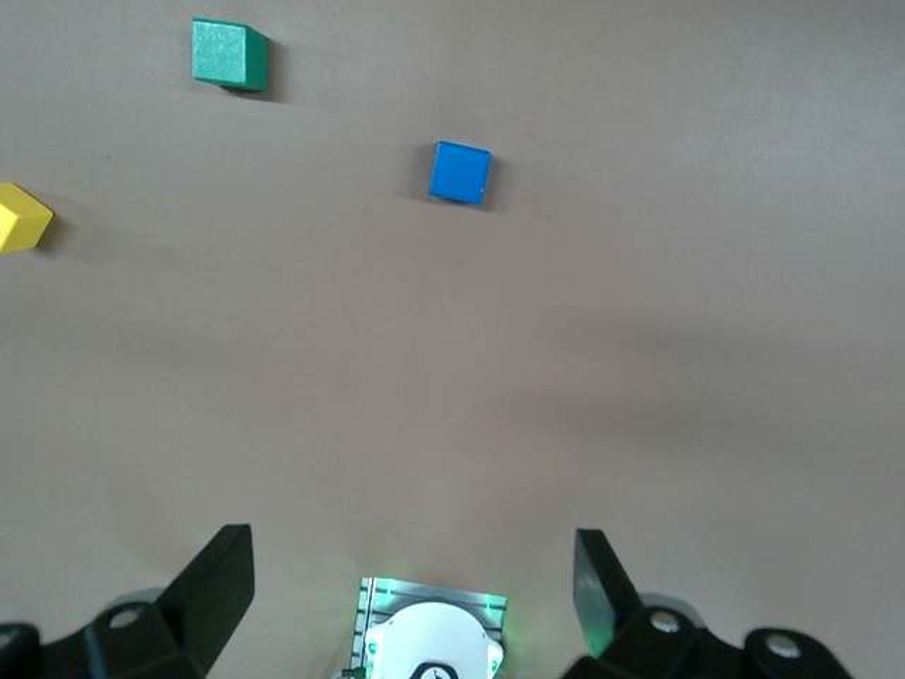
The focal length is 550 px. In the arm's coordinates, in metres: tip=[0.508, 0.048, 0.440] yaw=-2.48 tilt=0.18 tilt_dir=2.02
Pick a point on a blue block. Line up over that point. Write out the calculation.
Blue block: pixel (463, 173)
Spot straight below the gripper: (457, 277)
Error right in the picture ≈ 0.008 m
Error up in the picture ≈ 0.108 m
Picture right, in the arm's axes = (cos(yaw), sin(yaw)) = (cos(-2.48), sin(-2.48)) = (-0.789, -0.614)
Picture up, in the arm's axes = (-sin(yaw), cos(yaw)) = (0.614, -0.789)
Move = error right · picture right + error up · picture up = 0.008 · (-0.789, -0.614) + 0.108 · (0.614, -0.789) = (0.060, -0.090) m
New position = tip + move = (0.508, 0.048) + (0.060, -0.090) = (0.568, -0.042) m
Length of the move = √(0.060² + (-0.090)²) = 0.108 m
Lined up before the move (within 0.02 m)? 0.108 ≥ 0.02, so no
